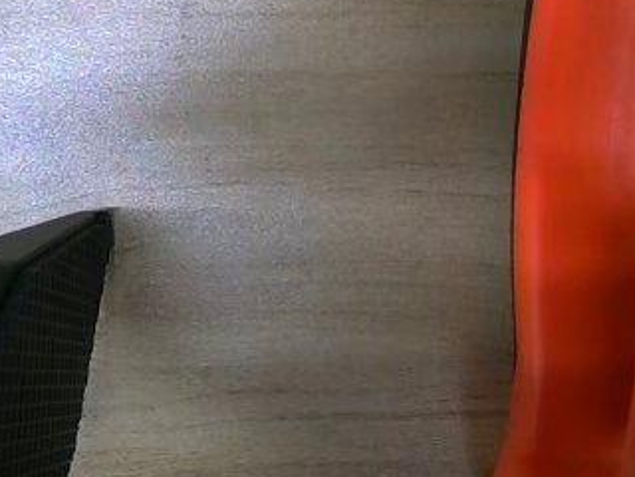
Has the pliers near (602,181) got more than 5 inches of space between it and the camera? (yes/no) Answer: no
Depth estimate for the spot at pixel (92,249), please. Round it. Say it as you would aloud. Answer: three inches
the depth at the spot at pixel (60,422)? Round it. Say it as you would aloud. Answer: three inches
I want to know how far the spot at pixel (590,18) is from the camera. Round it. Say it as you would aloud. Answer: four inches
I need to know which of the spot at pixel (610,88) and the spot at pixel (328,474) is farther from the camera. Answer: the spot at pixel (328,474)
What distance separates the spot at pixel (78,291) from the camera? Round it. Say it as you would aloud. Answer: three inches
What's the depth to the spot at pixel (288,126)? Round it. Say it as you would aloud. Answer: four inches
